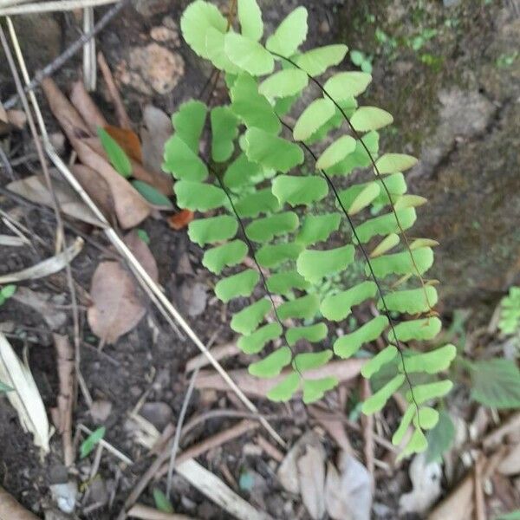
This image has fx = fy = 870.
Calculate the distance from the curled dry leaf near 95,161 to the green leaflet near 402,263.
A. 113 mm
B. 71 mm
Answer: A. 113 mm
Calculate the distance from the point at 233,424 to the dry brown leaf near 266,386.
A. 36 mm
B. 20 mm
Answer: B. 20 mm
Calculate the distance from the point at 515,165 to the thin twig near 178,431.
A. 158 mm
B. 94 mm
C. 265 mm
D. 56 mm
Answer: A. 158 mm
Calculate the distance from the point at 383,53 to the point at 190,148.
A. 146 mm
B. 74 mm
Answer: B. 74 mm
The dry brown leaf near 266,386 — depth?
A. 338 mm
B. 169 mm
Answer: A. 338 mm
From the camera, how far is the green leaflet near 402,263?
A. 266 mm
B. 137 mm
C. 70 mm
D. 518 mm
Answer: A. 266 mm
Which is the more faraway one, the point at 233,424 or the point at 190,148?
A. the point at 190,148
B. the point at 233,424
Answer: B. the point at 233,424
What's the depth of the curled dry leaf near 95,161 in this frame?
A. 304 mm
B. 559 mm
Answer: A. 304 mm
